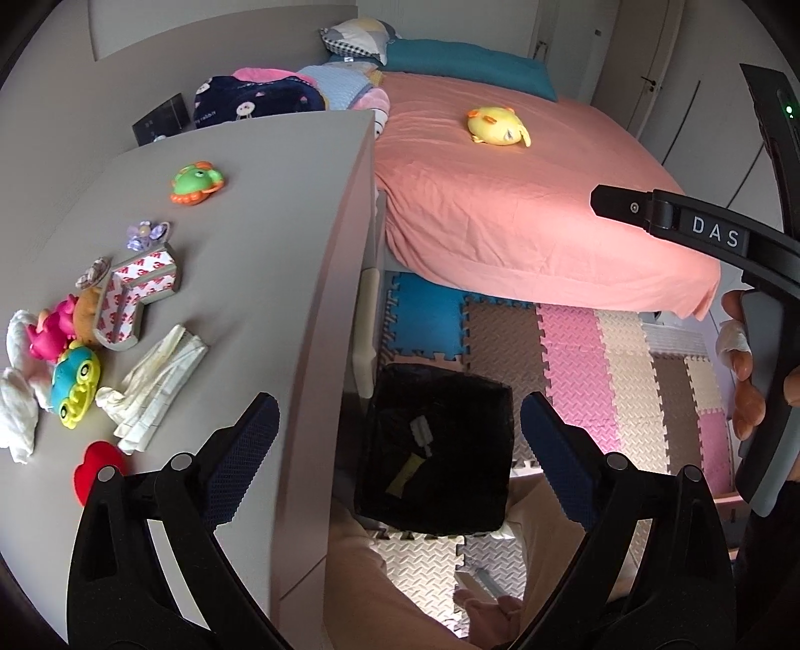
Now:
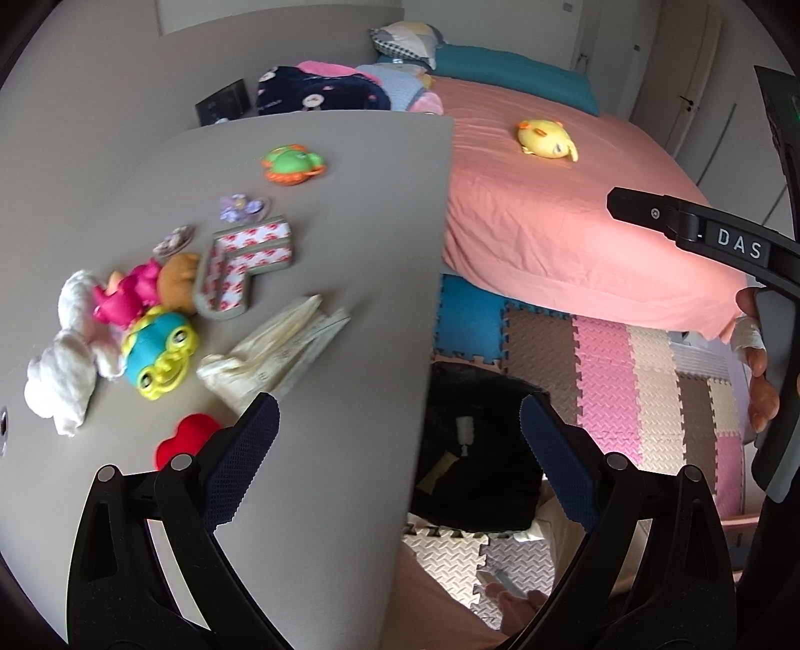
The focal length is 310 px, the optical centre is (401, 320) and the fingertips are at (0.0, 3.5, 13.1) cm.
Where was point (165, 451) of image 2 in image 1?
[79, 476]
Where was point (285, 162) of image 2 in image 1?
[186, 182]
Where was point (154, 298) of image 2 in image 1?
[73, 332]
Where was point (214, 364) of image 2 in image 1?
[104, 395]
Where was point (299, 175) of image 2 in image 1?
[197, 195]
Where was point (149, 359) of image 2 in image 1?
[65, 392]
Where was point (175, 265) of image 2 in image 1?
[84, 300]
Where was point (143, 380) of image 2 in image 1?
[62, 411]
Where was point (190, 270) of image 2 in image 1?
[94, 304]
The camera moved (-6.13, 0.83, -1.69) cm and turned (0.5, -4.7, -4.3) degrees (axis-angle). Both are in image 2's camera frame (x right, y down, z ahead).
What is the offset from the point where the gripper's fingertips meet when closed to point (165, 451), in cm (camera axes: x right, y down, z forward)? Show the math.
Match in image 1: (79, 476)
Lens distortion: too large to triangulate
Depth ≈ 10.8 cm
Right of the camera ≈ -11.6 cm
Down from the camera ≈ 6.4 cm
From the fingertips = (right, down, depth) - fingertips = (-11.6, 6.4, 10.8) - (0.0, 3.5, 13.1) = (-11.6, 2.9, -2.3) cm
Would closing now pinch that exact spot? no
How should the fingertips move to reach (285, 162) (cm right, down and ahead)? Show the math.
Match in image 1: (186, 182)
Lens distortion: too large to triangulate
Depth ≈ 23.2 cm
Right of the camera ≈ -10.2 cm
Down from the camera ≈ -13.8 cm
From the fingertips = (right, down, depth) - fingertips = (-10.2, -13.8, 23.2) - (0.0, 3.5, 13.1) = (-10.2, -17.3, 10.1) cm
Would closing now pinch that exact spot? no
